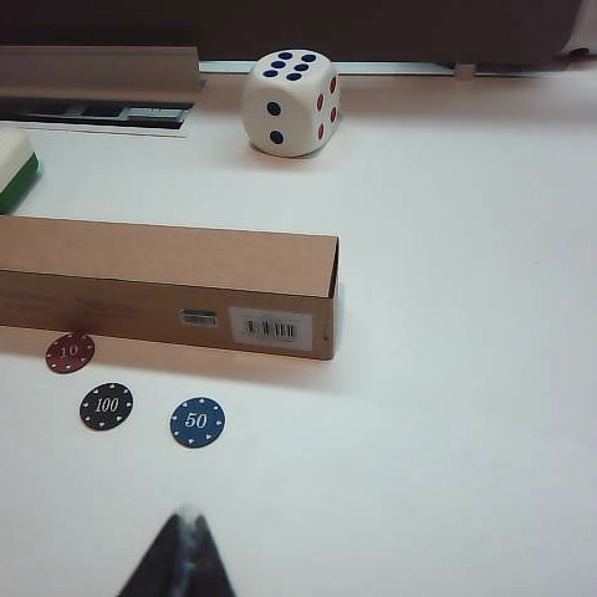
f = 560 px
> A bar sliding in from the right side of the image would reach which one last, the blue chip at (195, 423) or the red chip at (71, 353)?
the red chip
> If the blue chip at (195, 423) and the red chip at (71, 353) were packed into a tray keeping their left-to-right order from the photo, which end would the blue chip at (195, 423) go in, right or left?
right
